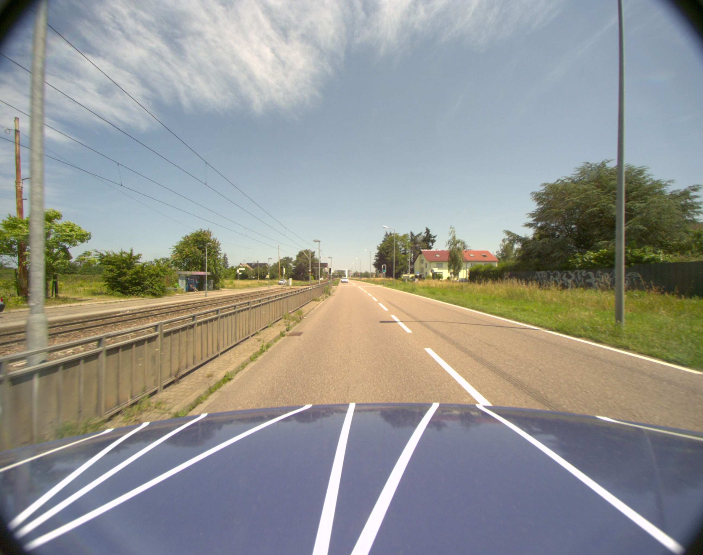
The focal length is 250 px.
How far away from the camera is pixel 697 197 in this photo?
19.2 metres

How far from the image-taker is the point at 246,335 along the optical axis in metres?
5.91

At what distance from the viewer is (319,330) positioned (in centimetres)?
805

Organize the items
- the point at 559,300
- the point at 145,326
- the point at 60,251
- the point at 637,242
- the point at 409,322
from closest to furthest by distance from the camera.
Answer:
the point at 409,322
the point at 145,326
the point at 559,300
the point at 60,251
the point at 637,242

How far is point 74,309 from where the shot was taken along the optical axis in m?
15.0

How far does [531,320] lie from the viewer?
8.30m

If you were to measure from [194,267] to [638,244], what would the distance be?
1663 inches

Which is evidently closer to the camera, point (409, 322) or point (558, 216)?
point (409, 322)

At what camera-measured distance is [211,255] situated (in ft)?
107

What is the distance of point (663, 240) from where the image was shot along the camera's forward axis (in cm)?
1867

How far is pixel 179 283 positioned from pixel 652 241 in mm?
43893

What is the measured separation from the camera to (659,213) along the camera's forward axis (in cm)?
1676

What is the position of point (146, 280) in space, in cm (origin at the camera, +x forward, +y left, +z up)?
(2205, 1848, -6)

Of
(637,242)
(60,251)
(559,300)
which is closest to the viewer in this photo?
(559,300)

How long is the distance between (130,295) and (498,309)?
2758cm

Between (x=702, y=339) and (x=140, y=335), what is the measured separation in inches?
560

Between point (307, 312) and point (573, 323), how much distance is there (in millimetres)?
9648

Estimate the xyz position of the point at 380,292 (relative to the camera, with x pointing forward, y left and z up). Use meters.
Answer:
(24.56, -2.71, -1.26)

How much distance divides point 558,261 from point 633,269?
709cm

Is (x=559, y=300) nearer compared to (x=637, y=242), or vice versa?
(x=559, y=300)

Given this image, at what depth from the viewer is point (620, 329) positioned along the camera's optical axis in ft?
18.5

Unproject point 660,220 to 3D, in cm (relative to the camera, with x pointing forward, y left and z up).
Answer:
(1722, -2144, 419)
